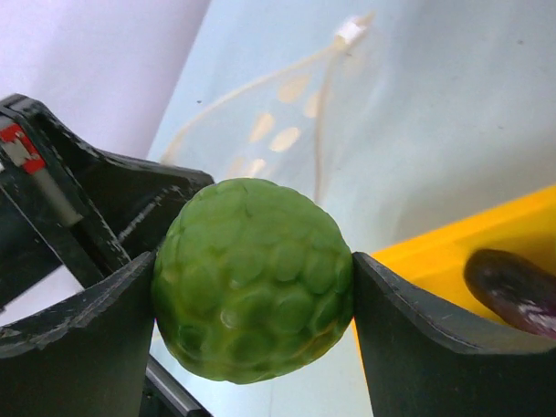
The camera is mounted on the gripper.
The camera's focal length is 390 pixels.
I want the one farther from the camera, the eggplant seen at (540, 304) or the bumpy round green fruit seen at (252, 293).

eggplant

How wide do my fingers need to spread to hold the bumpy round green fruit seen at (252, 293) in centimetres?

6.3

